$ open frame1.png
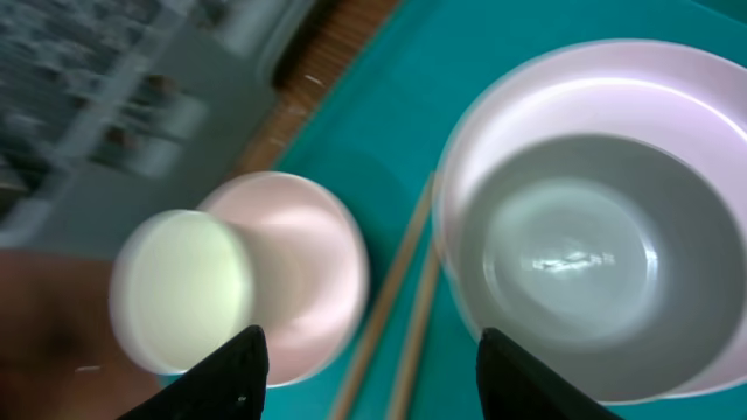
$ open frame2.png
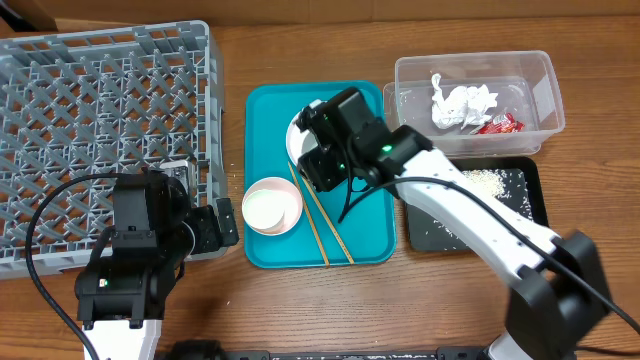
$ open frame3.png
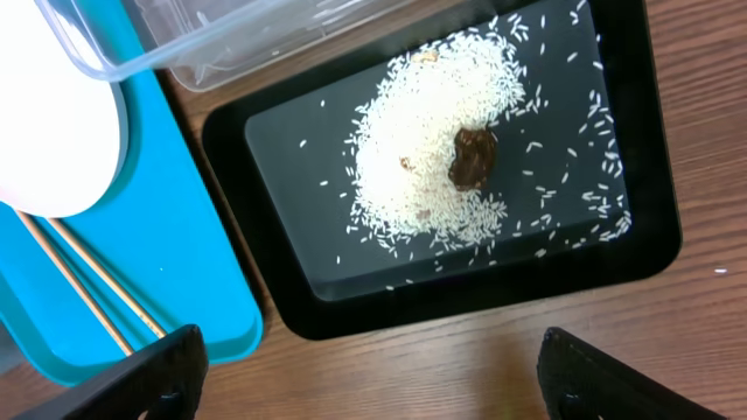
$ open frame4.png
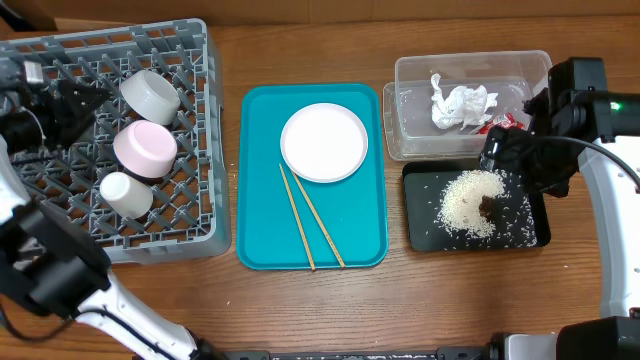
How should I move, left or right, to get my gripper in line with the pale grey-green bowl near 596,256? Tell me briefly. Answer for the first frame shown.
That's right.
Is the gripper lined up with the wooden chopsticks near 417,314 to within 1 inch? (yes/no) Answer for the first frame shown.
no
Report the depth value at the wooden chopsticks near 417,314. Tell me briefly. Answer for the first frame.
I'd estimate 9.2 inches.
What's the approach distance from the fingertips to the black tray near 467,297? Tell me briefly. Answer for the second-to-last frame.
Around 6.3 inches to go.
